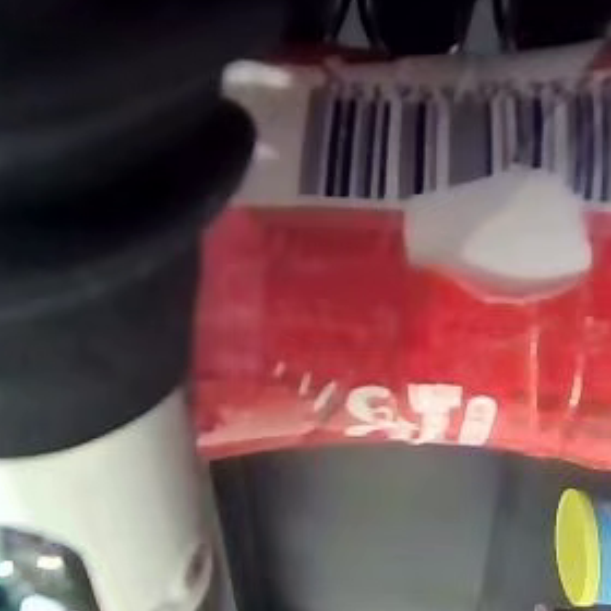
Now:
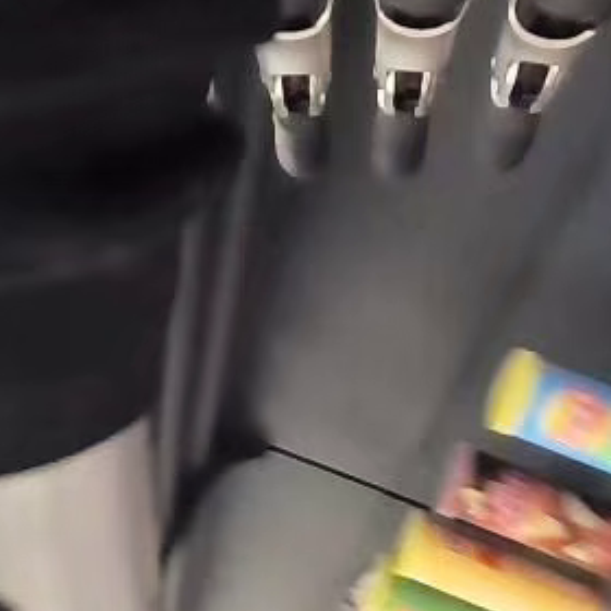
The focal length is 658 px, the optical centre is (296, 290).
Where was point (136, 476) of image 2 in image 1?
on the gripper
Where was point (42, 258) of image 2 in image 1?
on the gripper
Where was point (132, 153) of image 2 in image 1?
on the gripper
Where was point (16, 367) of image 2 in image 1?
on the gripper
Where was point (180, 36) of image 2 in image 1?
on the gripper
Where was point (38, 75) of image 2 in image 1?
on the gripper
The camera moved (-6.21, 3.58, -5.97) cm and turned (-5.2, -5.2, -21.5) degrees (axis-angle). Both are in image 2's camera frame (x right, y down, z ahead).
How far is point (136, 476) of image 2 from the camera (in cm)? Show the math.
In image 1: it moves with the camera, so can't triangulate
Estimated depth: about 9.6 cm
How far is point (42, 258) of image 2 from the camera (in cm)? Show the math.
In image 1: it moves with the camera, so can't triangulate
Estimated depth: about 6.7 cm
